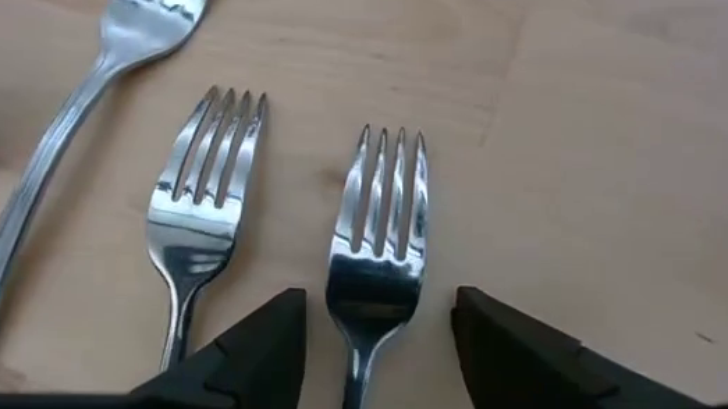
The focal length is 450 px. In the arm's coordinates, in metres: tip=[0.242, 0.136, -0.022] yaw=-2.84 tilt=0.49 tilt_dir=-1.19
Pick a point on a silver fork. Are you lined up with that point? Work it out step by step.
Silver fork: at (376, 265)
Spot straight below the gripper: (382, 299)
Offset right in the image ≈ -0.003 m
Offset up in the image ≈ 0.008 m
Image right, in the arm's axes = (cos(yaw), sin(yaw)) = (cos(-2.84), sin(-2.84)) = (-0.955, -0.297)
Image up, in the arm's axes = (-sin(yaw), cos(yaw)) = (0.297, -0.955)
Move = offset right × image right + offset up × image up = -0.003 × (-0.955, -0.297) + 0.008 × (0.297, -0.955) = (0.005, -0.007) m
Goal = tip + move = (0.242, 0.136) + (0.005, -0.007) = (0.247, 0.129) m
Distance to move = √(0.005² + (-0.007)²) = 0.009 m
Lined up (within 0.02 m)? 0.009 < 0.02, so yes
